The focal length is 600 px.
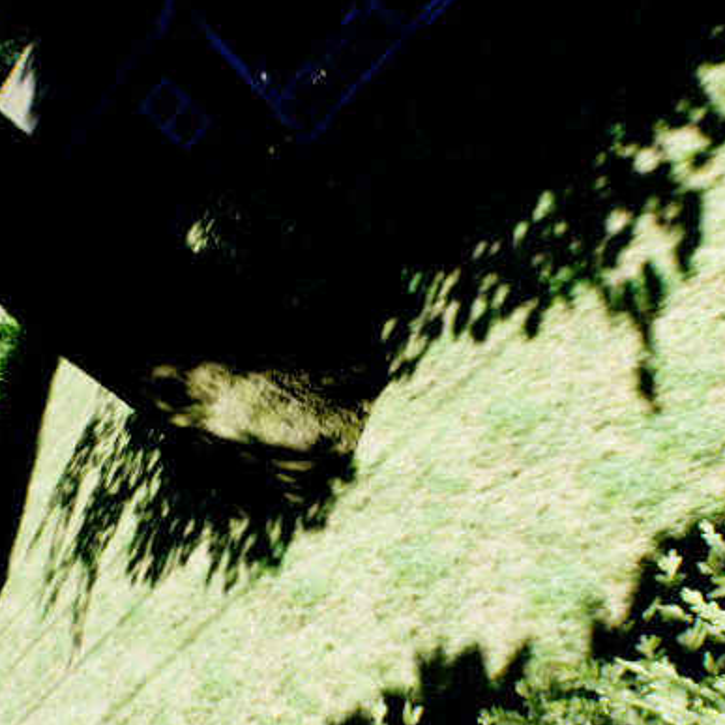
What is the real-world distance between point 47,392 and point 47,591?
10.4 metres

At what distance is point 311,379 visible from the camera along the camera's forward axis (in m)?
6.29

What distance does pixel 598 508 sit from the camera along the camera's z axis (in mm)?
4387

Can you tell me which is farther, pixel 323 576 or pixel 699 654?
pixel 323 576

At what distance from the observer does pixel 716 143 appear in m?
5.82

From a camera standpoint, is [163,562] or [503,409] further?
[163,562]

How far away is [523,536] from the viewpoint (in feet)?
15.1

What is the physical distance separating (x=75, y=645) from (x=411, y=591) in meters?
6.13

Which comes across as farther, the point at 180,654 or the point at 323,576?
the point at 180,654

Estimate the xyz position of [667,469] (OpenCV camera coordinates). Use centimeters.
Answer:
(201, 75, 427)

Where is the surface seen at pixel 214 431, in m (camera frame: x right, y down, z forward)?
(-1.50, 0.71, 5.86)

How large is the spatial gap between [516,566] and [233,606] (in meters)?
3.35

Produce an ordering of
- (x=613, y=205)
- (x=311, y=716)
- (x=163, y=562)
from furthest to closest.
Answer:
(x=163, y=562)
(x=613, y=205)
(x=311, y=716)

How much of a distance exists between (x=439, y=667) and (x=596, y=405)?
7.70 feet

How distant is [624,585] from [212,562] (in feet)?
15.7

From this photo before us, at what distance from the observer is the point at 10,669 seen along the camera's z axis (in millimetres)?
9083

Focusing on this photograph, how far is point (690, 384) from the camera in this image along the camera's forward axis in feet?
14.9

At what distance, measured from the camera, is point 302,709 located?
4.87 m

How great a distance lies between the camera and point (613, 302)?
546 centimetres

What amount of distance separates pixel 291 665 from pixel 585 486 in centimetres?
304

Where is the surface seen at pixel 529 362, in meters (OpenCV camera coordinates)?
(1.45, 0.05, 5.66)

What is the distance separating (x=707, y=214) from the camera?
213 inches

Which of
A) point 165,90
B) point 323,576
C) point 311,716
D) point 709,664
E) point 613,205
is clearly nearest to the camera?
point 709,664
